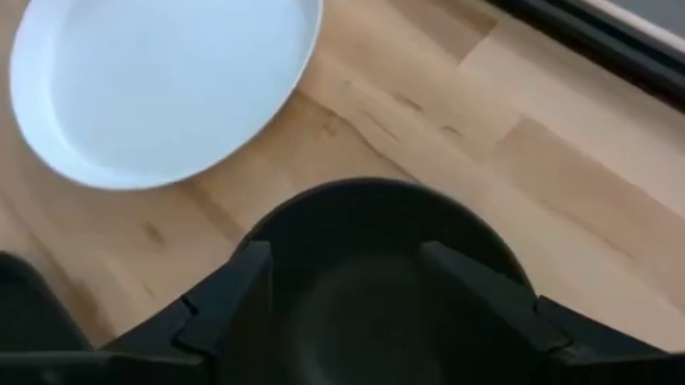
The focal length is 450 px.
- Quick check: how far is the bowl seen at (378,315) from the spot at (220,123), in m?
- It comes to 0.181 m.
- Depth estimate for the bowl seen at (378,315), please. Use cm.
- Approximately 25.2 cm.
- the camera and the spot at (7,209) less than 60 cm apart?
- Yes
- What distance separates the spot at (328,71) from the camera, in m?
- Its depth is about 0.329 m.
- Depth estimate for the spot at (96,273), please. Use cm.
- I'd estimate 31.2 cm.
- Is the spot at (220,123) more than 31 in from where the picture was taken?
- No
